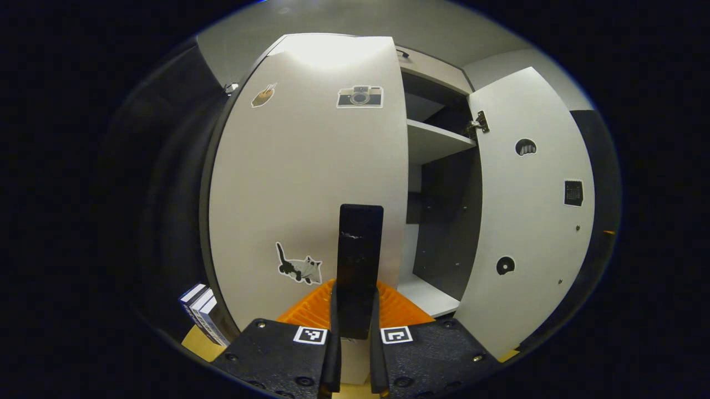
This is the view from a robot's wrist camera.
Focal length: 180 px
> Compare the depth of the spot at pixel 412,169 and the spot at pixel 226,238; which is closer to the camera?
A) the spot at pixel 412,169 B) the spot at pixel 226,238
B) the spot at pixel 226,238
> Where along the depth axis is the spot at pixel 215,213, counting from the camera?
A) 27.0 cm B) 19.3 cm
B) 19.3 cm
> How far from the camera would you say the spot at pixel 268,107 is?
A) 9.9 cm B) 20.5 cm C) 6.8 cm D) 14.2 cm
B) 20.5 cm
> which of the spot at pixel 356,269 and the spot at pixel 243,185 does the camera see from farther away
A) the spot at pixel 243,185 B) the spot at pixel 356,269
A) the spot at pixel 243,185
